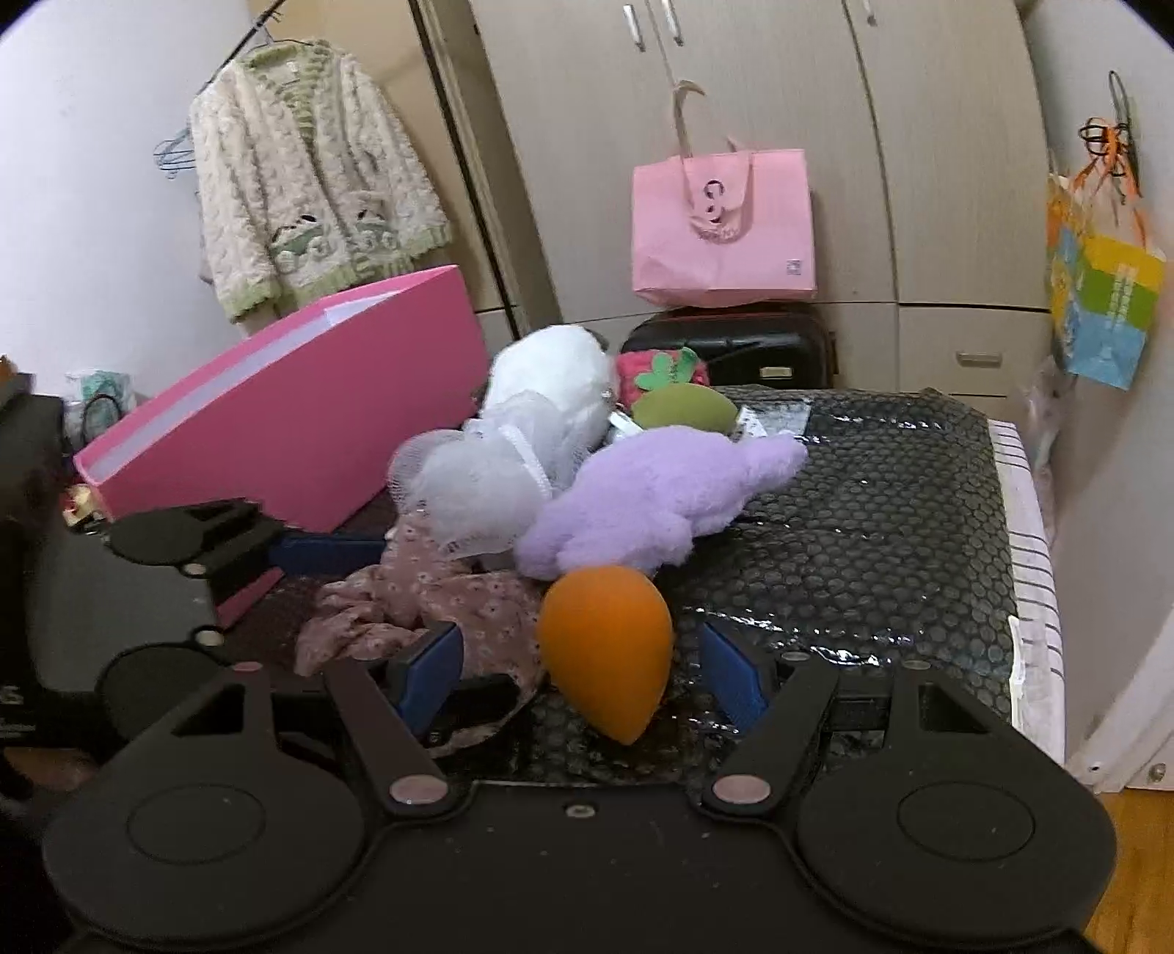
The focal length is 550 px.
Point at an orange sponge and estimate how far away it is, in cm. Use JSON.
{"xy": [605, 624], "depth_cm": 14.4}
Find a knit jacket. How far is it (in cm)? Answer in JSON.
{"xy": [320, 200], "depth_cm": 91.9}
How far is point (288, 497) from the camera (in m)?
0.28
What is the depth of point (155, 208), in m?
1.04
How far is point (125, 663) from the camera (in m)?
0.11
